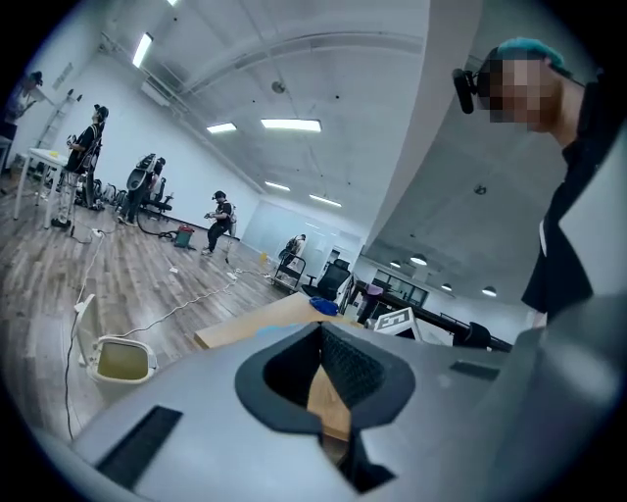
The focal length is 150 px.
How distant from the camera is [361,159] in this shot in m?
3.311

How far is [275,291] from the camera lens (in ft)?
9.572

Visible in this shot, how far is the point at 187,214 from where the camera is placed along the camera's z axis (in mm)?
4166

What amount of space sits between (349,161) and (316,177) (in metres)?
1.777

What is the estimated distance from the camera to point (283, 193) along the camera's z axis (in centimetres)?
636.2

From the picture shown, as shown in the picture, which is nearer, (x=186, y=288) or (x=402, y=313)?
(x=402, y=313)

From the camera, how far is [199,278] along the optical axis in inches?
71.85

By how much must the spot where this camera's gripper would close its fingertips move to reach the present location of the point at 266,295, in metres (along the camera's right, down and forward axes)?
(-0.884, 0.797, 2.411)

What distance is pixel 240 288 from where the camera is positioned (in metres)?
2.272

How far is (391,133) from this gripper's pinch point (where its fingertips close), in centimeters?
339.5

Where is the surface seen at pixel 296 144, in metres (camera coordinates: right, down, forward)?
(-0.548, -2.940, 3.668)

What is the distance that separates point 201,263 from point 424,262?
18.380 ft

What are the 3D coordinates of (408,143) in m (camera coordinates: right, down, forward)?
(0.738, -0.840, 0.924)

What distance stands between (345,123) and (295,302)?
3.387 meters

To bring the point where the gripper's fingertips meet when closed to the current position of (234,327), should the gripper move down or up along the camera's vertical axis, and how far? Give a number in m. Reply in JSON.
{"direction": "down", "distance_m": 0.177}

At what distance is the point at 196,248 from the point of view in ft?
9.344

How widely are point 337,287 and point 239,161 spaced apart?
17.750 ft

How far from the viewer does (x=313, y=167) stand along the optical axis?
14.724 feet

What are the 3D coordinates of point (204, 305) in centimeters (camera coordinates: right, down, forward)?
(-125.5, 64.3, 137.7)

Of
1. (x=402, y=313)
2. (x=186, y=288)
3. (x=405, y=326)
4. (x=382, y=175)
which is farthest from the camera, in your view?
(x=382, y=175)

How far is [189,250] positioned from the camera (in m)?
2.521

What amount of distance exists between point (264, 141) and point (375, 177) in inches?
142.21

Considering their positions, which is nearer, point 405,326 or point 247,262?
point 405,326

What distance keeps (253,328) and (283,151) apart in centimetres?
513.5

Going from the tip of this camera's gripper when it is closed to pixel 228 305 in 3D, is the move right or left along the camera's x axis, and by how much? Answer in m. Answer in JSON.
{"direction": "left", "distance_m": 1.114}

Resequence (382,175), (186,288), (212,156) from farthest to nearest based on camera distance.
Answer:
(212,156)
(382,175)
(186,288)

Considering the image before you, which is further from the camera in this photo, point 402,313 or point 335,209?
point 335,209
